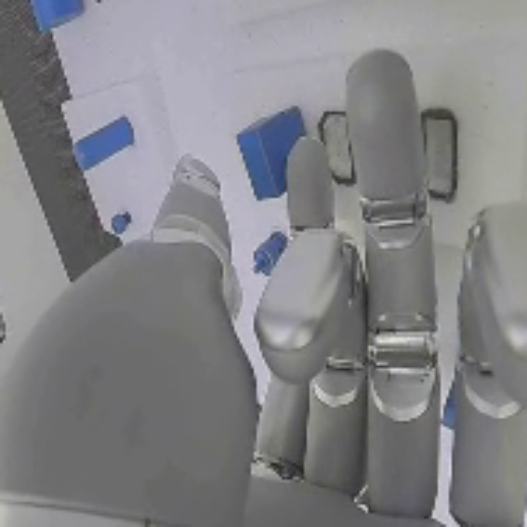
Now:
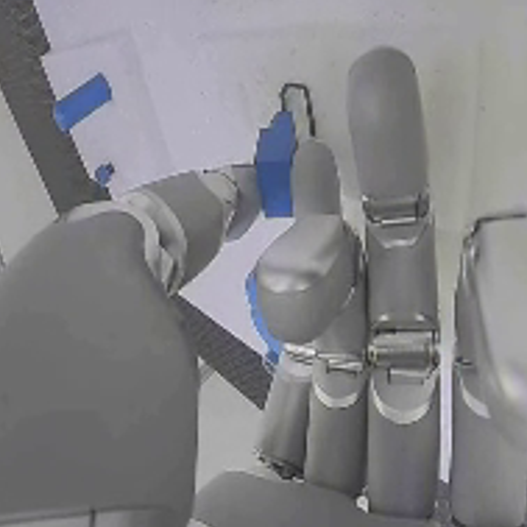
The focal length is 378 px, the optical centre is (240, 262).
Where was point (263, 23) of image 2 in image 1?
[301, 52]
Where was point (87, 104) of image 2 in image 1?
[106, 148]
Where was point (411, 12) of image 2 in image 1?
[455, 30]
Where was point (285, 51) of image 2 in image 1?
[320, 79]
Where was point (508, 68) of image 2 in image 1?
out of view
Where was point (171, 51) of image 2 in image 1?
[200, 89]
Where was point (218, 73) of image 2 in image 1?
[251, 108]
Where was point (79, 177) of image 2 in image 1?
[91, 226]
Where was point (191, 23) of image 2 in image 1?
[223, 58]
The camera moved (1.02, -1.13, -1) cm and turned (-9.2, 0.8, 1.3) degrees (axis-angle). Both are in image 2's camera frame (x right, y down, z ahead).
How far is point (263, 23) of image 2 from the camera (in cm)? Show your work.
In image 1: (301, 52)
Lens distortion: too large to triangulate
Estimated depth ≈ 12.4 cm
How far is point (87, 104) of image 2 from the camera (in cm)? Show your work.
In image 1: (106, 148)
Lens distortion: too large to triangulate
Estimated depth ≈ 20.6 cm
